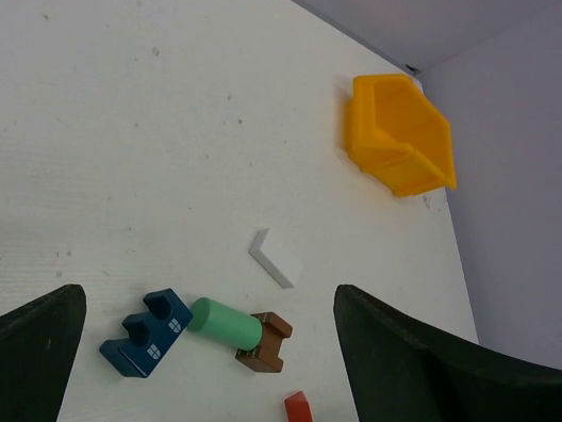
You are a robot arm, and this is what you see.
**Which direction, right or left, is a sideways-moving arm going if it passes over the blue block at pixel <153, 329> before the brown block at pixel <262, 359>?
1. right 2. left**
1

**Would a person facing the camera see the brown block at pixel <262, 359> to the right of the blue block at pixel <153, 329>?
1. no 2. yes**
1

**If you slide a sheet of paper down over the printed photo from its top edge, which of the blue block at pixel <153, 329> or the white block at pixel <275, 257> gets hidden first?
1. the white block 2. the blue block**
1

